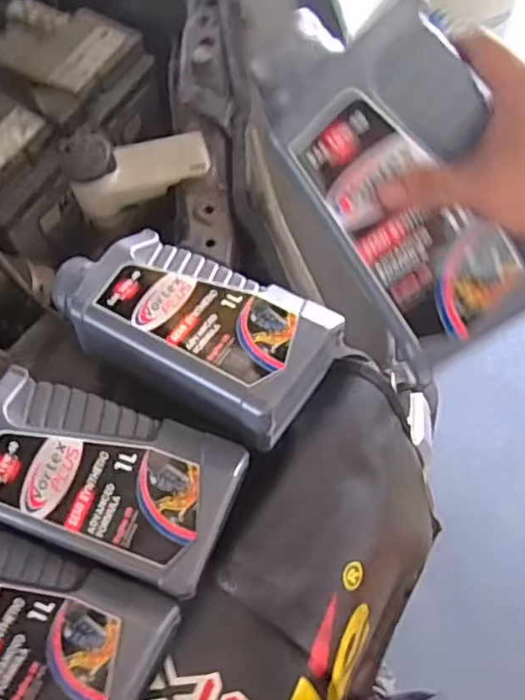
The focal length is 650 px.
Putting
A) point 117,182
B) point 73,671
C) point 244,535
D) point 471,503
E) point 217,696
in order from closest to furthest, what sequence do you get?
point 73,671 < point 217,696 < point 244,535 < point 117,182 < point 471,503

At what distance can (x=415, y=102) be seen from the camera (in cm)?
40.7

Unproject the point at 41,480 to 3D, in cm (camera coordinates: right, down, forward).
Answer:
(-15.5, 9.3, 44.5)

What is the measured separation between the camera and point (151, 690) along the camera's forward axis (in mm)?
422

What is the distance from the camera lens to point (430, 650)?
1606 mm

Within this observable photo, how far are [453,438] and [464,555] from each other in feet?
0.997

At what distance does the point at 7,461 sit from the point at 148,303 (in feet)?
0.513

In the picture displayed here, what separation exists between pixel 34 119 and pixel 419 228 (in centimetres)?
48.6

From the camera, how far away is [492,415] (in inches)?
61.40

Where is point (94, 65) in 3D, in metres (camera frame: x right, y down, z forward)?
(-0.179, -0.294, 0.761)

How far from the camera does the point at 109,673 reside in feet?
1.261

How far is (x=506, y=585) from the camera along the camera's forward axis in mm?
1533

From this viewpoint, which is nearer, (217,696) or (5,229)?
(217,696)

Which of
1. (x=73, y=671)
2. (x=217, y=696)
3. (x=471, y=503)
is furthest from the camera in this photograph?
(x=471, y=503)

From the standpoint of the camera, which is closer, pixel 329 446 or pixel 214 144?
pixel 329 446

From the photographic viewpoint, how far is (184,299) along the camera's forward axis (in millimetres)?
517

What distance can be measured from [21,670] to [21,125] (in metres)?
0.558

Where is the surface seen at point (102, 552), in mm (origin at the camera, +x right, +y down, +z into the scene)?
(-110, 140, 428)

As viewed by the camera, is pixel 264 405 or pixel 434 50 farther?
pixel 264 405

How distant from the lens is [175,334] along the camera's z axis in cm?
49.3

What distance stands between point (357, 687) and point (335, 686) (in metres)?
0.201

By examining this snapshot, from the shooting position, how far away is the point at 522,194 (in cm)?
37.8

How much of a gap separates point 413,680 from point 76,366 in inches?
57.40
